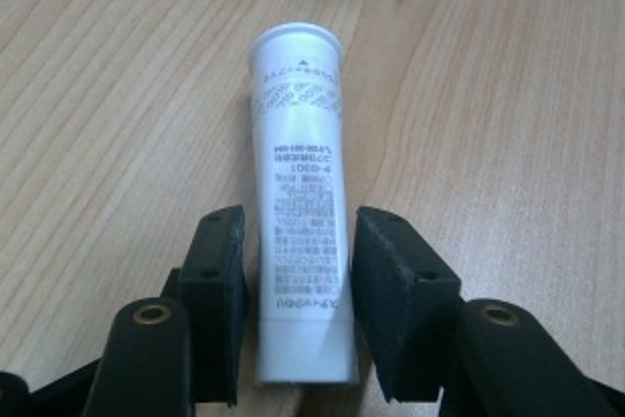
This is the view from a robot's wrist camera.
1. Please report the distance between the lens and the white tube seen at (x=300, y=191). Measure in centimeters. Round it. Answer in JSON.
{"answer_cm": 10}
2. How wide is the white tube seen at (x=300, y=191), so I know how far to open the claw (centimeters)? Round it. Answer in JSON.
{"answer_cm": 2}
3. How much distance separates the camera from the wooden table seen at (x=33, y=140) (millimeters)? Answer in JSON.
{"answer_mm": 130}
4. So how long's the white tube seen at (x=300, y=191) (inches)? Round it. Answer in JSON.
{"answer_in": 3}
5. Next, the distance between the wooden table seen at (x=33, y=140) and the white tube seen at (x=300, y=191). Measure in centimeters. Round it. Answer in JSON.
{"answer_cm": 8}
